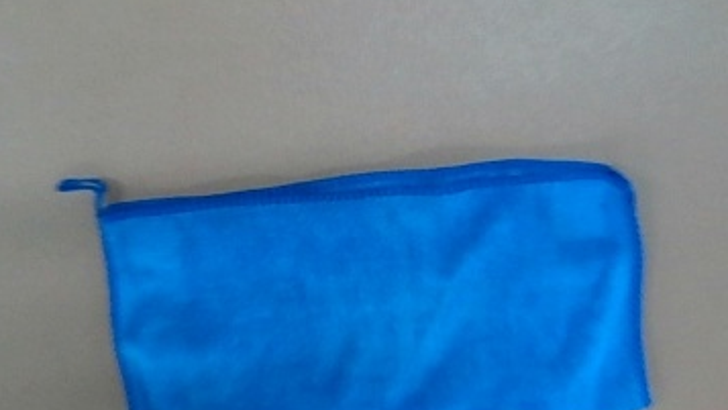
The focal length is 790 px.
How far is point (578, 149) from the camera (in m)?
0.415
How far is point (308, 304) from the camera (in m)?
0.434
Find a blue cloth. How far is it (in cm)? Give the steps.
Location: (459, 300)
Edge pixels: (114, 318), (639, 290)
Apparent span = sqrt((639 - 114)^2 + (318 - 290)^2) = 526 px
Physical span: about 28.9 cm
Distance from the camera = focal length * physical span / apparent span = 790 * 28.9 / 526 = 43.4 cm
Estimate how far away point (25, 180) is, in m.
0.421
